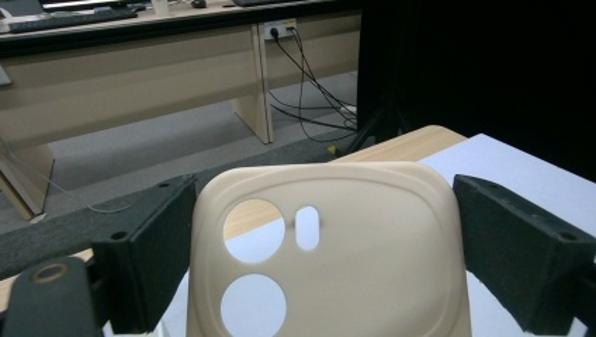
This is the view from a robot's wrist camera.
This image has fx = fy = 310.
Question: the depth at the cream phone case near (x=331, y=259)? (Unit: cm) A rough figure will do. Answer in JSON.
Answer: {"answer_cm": 9}

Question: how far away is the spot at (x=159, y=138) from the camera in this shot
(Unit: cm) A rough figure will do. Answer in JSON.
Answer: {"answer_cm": 194}

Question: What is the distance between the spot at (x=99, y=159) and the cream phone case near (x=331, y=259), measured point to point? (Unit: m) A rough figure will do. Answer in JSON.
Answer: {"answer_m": 2.04}

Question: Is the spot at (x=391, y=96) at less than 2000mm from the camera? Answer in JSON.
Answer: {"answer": true}

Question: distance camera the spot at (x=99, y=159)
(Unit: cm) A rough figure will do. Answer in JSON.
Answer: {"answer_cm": 176}

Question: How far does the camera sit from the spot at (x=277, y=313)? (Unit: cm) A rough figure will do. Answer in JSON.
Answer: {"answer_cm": 29}

